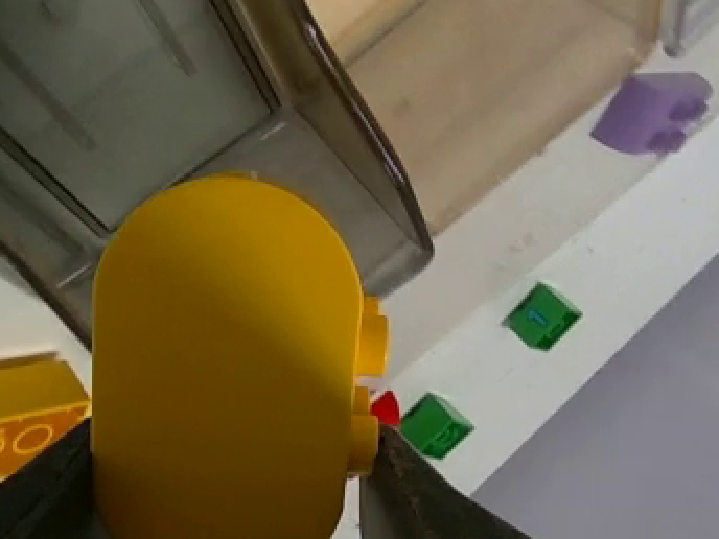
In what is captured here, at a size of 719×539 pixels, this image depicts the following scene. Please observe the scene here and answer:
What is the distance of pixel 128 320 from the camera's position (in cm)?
11.5

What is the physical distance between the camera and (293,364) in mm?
118

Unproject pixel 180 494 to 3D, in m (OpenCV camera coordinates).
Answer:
(-0.027, 0.034, 0.118)

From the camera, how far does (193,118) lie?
22.6cm

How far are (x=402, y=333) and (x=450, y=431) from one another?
0.230 metres

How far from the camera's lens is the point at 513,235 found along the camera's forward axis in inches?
11.94

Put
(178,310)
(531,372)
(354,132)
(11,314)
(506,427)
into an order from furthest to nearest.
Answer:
1. (506,427)
2. (531,372)
3. (11,314)
4. (354,132)
5. (178,310)

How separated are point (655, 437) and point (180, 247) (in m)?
0.718

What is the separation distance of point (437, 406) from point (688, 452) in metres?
0.352

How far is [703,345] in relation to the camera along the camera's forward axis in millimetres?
752

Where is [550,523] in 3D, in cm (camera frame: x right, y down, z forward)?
(18.0, 24.0, 77.8)

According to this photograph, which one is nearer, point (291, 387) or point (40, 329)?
point (291, 387)

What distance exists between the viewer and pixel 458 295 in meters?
0.298

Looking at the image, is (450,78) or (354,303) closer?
(354,303)

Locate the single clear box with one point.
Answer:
(34, 28)

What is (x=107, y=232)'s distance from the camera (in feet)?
0.768

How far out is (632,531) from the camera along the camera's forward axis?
2.445 ft

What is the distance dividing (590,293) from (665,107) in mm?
201
